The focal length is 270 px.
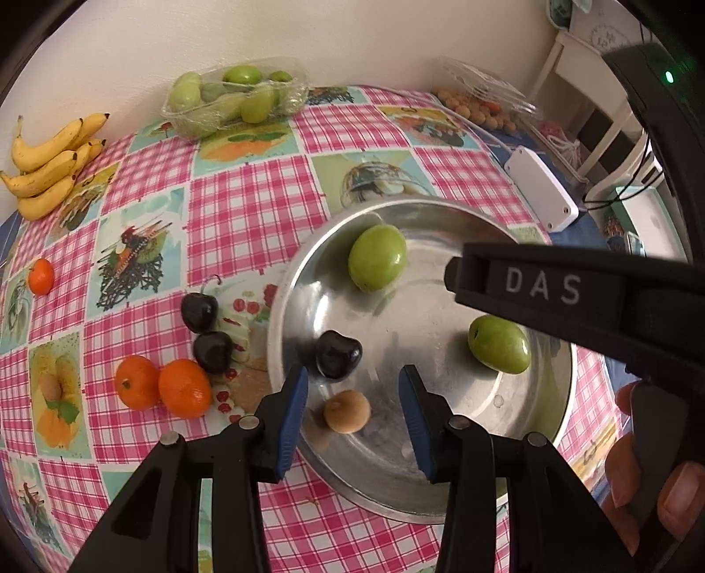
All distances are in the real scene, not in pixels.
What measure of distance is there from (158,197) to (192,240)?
0.275ft

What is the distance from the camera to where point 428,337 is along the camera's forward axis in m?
0.19

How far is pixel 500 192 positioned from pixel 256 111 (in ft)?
1.00

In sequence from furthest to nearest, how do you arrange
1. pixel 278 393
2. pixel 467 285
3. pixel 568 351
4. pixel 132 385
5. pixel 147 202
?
1. pixel 147 202
2. pixel 568 351
3. pixel 132 385
4. pixel 278 393
5. pixel 467 285

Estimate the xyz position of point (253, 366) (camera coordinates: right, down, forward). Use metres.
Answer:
(-0.065, 0.042, 0.167)

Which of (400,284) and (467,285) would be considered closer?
(467,285)

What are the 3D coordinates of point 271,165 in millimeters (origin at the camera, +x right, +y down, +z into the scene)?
(-80, -137, 236)

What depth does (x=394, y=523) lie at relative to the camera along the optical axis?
0.441ft

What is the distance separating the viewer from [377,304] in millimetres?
194

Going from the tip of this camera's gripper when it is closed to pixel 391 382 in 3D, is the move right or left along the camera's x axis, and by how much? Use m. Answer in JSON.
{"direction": "right", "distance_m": 0.027}

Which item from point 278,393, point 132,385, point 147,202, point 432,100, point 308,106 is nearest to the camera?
point 278,393

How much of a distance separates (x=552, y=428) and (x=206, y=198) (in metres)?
0.35

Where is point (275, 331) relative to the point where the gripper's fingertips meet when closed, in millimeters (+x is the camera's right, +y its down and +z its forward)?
(-42, -19, 15)

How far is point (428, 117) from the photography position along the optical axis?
0.33 metres

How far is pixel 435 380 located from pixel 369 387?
0.05 m

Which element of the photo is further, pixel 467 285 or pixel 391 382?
pixel 391 382

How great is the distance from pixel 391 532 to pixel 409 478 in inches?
1.76

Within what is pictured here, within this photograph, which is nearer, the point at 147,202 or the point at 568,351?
the point at 568,351

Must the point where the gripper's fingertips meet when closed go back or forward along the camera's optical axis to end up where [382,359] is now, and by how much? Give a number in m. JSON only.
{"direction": "forward", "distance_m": 0.049}

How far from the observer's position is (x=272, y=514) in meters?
0.13

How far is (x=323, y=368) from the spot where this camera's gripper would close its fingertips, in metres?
0.03

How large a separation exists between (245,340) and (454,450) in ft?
0.49

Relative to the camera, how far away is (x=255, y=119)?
256mm

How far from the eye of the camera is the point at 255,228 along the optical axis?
0.21 m

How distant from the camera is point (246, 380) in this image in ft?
0.53

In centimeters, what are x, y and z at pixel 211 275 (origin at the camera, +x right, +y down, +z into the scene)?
(-10.7, -2.1, 18.6)

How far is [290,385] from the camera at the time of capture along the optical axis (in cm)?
9.9
